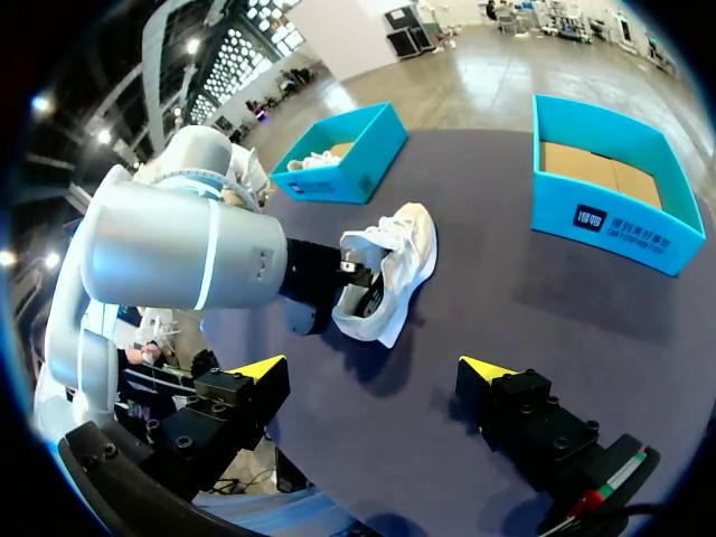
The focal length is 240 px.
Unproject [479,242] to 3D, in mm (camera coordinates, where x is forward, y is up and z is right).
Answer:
(408, 62, 198)

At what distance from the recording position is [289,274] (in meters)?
0.227

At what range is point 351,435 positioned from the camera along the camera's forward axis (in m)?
0.359

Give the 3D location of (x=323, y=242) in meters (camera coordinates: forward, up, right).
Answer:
(0.617, 0.088, -0.134)

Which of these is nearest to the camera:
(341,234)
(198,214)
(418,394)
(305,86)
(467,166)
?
(198,214)

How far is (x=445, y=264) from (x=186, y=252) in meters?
0.398

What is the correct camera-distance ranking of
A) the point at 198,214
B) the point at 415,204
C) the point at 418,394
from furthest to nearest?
the point at 415,204, the point at 418,394, the point at 198,214

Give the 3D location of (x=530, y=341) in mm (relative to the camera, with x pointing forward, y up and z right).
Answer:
(294, -103, 242)

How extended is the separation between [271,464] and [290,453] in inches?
57.59

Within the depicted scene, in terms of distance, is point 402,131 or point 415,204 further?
point 402,131

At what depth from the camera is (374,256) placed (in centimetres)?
38.2

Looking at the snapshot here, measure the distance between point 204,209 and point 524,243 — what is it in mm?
460

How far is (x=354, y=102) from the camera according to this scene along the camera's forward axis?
10.510 ft

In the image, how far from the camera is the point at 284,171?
0.741 m

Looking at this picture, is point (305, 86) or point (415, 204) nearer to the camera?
point (415, 204)

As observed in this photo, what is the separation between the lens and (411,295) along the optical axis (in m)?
0.430

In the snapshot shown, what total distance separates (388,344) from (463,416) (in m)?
0.179

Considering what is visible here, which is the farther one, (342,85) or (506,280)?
(342,85)

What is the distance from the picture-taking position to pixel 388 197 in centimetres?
57.3

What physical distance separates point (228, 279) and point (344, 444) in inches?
14.79

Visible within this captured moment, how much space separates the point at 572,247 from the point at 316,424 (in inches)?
23.51

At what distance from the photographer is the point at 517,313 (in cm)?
32.4

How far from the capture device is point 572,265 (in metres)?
0.299
